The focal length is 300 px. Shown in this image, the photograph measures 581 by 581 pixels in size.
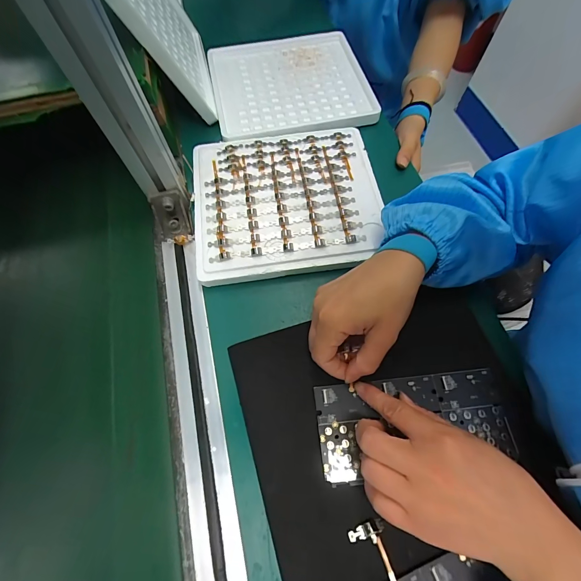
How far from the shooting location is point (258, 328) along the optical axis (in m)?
0.318

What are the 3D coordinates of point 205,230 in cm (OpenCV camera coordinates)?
(-9.7, -6.8, 34.7)

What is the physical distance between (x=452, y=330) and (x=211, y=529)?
289mm

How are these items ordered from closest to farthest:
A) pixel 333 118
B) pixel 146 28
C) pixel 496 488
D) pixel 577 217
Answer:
pixel 496 488 → pixel 577 217 → pixel 146 28 → pixel 333 118

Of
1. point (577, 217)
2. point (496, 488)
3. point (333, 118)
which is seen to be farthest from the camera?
point (333, 118)

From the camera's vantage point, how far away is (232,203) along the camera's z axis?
358mm

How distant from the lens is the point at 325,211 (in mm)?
352

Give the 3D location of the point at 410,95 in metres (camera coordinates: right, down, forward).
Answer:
(0.184, -0.300, 0.468)

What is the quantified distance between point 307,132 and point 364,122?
9.0cm

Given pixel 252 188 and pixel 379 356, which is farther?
pixel 252 188

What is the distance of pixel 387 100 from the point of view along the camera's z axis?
2.171 ft

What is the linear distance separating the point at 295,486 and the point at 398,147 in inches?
16.92

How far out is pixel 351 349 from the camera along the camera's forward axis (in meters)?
0.279

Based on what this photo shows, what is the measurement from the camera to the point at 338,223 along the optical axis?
34.6 centimetres

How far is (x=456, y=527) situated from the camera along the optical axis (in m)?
0.192

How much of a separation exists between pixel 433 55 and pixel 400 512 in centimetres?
64.8

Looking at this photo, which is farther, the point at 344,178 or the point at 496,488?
the point at 344,178

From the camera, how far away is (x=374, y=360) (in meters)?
0.252

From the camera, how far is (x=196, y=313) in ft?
1.088

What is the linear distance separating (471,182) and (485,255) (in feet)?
0.280

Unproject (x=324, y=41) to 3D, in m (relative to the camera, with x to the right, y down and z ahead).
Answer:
(0.056, -0.405, 0.496)

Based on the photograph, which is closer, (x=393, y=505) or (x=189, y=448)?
(x=393, y=505)

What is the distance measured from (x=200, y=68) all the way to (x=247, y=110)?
0.383ft
